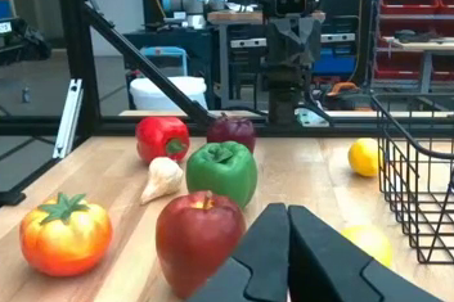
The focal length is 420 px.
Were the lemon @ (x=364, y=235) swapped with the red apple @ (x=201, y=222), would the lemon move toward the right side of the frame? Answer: no
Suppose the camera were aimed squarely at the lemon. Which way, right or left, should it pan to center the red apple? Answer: left
